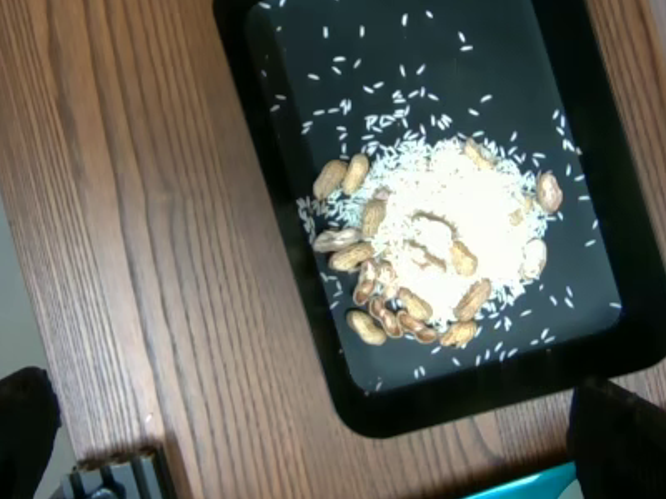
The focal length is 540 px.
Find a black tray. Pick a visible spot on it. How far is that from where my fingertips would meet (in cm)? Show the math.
Where the fingertips would meet: pixel (309, 399), depth ≈ 9.5 cm
Black tray: pixel (533, 42), depth ≈ 31.5 cm
Ahead = object depth − fingertip depth = 31.5 − 9.5 = 22.0 cm
Right of the fingertips ≈ 12.9 cm
Down from the fingertips ≈ -13.1 cm
Total distance = √(ahead² + right² + down²) = √(22.0² + 12.9² + (-13.1)²) = 28.7 cm
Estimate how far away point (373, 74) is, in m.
0.322
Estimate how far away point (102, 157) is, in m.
0.338
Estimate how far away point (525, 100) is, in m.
0.316
